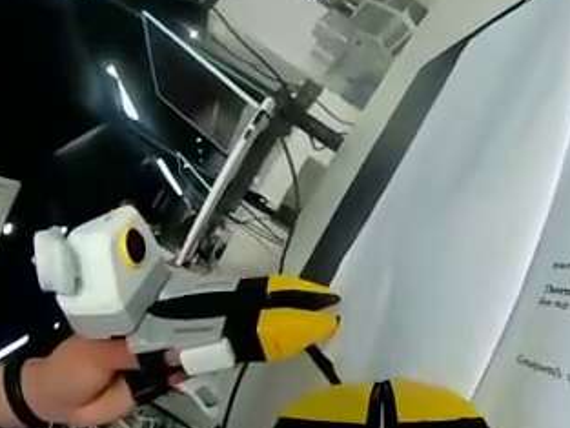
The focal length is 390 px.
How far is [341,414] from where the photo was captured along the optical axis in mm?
88

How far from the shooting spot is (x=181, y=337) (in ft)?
0.721

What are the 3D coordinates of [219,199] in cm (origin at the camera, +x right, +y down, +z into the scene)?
(-9.1, -2.0, 52.9)

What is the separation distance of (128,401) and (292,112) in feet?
1.718

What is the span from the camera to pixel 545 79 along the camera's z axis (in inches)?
5.62

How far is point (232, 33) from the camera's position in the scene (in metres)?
4.257

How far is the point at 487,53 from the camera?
24.3cm

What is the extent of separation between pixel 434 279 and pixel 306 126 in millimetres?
588

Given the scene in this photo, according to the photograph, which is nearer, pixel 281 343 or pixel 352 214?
pixel 281 343

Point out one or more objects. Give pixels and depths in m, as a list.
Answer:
- blank page (487, 190): 0.147 m

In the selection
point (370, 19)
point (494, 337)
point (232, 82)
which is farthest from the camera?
point (370, 19)

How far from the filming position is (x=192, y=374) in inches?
8.30

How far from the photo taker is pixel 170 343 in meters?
0.215

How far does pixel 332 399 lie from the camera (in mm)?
97

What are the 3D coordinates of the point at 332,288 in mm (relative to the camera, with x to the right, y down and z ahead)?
(32, 52, 263)

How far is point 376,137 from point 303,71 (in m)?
4.041

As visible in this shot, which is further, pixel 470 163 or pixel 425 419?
pixel 470 163
